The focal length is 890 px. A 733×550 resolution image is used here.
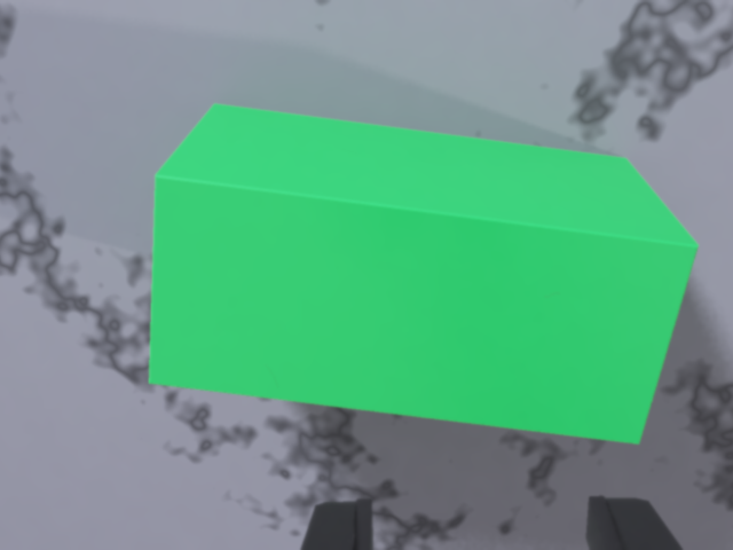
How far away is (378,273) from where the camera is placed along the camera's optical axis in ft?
0.535

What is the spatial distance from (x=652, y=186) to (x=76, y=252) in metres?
0.143

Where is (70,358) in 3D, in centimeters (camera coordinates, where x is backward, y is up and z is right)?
(-23.7, -2.2, -7.9)

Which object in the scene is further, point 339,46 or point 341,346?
point 339,46

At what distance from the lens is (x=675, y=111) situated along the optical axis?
0.205 meters

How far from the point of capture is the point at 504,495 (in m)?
0.251

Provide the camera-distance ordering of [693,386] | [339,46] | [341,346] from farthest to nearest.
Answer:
[693,386]
[339,46]
[341,346]

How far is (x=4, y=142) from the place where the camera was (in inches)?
8.41

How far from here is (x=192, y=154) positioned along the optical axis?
0.560 ft

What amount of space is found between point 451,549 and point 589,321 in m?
0.118

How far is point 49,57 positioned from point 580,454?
0.169 meters

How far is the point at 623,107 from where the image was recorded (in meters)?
0.205

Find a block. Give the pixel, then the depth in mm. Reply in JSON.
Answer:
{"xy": [414, 274], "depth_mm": 163}

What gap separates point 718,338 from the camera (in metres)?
0.229

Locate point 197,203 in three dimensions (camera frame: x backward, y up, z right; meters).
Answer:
(-0.159, 0.013, -0.030)

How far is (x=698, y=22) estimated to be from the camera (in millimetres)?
197

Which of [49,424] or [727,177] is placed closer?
[727,177]

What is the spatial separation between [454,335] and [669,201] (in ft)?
0.258
